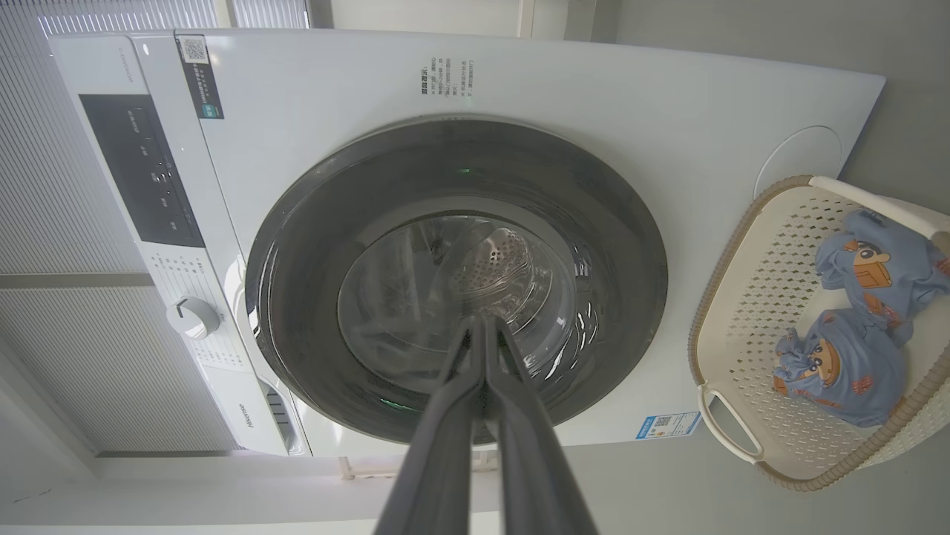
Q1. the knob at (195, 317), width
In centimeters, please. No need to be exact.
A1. About 5 centimeters.

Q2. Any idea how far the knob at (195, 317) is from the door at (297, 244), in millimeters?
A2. Straight line: 197 millimeters.

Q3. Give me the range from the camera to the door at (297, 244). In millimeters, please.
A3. That's 351 millimeters.

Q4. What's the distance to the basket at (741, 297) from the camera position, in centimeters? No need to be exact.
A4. The basket at (741, 297) sits about 47 centimeters away.

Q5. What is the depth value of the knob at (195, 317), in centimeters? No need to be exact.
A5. Around 43 centimeters.

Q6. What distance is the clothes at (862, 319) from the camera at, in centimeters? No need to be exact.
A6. Depth: 37 centimeters.

